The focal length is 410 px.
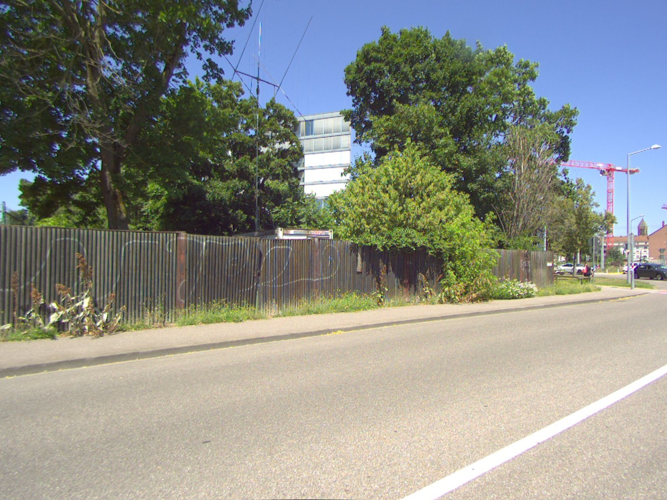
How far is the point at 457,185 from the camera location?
22.5 metres

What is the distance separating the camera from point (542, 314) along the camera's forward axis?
39.3ft

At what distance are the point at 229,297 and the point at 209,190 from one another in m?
19.0

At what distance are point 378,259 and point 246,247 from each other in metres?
5.00

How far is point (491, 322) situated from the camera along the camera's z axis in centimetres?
1037

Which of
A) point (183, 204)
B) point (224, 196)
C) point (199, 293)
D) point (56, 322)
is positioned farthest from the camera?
point (183, 204)

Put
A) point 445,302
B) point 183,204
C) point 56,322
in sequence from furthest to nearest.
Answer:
point 183,204 → point 445,302 → point 56,322

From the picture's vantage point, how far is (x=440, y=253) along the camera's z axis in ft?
50.9

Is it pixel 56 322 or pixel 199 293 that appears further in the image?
pixel 199 293

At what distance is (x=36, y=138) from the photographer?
14.0 meters

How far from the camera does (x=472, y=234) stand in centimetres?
1614

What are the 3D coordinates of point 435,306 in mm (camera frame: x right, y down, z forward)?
(3137, 1666, 12852)

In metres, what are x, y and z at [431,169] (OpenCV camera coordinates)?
(4.44, -3.51, 19.05)

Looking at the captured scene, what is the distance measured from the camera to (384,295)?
45.2ft

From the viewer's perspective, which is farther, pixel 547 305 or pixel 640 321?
pixel 547 305

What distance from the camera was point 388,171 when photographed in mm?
18329

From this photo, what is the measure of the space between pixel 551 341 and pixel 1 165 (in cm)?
1716

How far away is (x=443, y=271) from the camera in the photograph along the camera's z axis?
51.5ft

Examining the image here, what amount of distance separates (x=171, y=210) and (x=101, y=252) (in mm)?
23407

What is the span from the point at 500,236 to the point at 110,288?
17.8 meters

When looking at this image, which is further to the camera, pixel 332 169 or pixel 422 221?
pixel 332 169

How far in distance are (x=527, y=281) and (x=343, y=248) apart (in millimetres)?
9744

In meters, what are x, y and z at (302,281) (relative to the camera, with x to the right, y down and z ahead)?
(-0.89, 0.87, 11.68)
